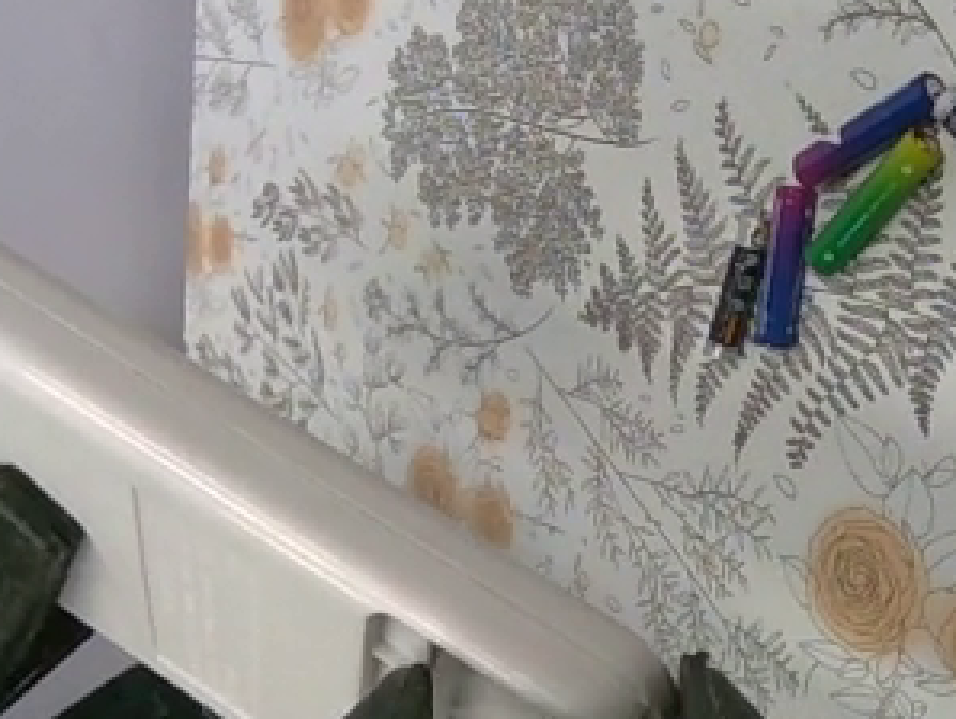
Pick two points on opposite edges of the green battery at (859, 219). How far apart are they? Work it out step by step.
Physical size ≈ 4.3 cm
Edge pixels: (813, 268), (934, 140)
Size in the image = √((934 - 813)² + (268 - 140)²) = 176 px
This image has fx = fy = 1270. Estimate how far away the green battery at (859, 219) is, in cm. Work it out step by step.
Distance from the camera = focal length · physical size / size in the image = 1270 · 4.3 / 176 = 31.0 cm
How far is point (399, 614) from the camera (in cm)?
14.3
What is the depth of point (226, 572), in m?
0.15
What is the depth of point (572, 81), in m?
0.41
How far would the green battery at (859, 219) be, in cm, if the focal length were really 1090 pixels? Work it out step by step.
Distance from the camera = focal length · physical size / size in the image = 1090 · 4.3 / 176 = 26.6 cm
